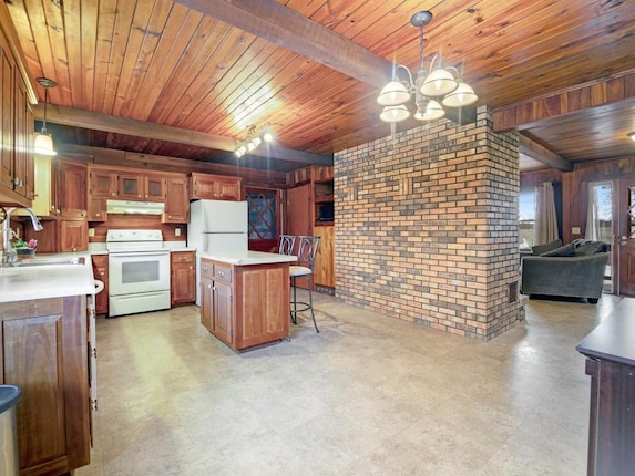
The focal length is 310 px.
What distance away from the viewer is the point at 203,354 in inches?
111

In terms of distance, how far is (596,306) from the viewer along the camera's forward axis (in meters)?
4.80

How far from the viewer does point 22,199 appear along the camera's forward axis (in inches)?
68.9

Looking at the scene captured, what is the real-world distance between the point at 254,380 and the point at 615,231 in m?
6.85

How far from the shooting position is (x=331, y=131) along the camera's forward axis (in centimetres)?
400

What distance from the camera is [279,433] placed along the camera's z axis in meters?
1.74

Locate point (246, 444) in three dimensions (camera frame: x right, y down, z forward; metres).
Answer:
(-0.39, 1.11, 1.65)

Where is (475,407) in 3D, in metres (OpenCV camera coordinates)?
(1.01, 1.09, 2.03)

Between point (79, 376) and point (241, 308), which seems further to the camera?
point (241, 308)

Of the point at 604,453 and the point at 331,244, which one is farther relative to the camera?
the point at 331,244

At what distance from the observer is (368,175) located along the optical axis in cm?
449

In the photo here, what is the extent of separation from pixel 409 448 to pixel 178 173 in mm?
4732

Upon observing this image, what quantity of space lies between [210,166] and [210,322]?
11.1ft

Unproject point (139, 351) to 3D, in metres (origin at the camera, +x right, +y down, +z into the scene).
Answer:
(-1.71, 1.09, 2.88)

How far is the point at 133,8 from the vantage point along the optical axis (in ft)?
5.78

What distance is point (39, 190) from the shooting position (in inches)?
120

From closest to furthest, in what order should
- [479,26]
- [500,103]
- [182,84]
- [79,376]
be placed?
[79,376] < [479,26] < [182,84] < [500,103]

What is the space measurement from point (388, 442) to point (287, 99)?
9.53 feet

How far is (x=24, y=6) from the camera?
1.70 metres

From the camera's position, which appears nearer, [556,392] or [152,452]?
[152,452]

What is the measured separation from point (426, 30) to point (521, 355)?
2806 mm

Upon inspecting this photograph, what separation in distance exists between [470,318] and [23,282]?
365cm

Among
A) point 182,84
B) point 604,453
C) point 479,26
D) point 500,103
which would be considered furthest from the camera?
point 500,103
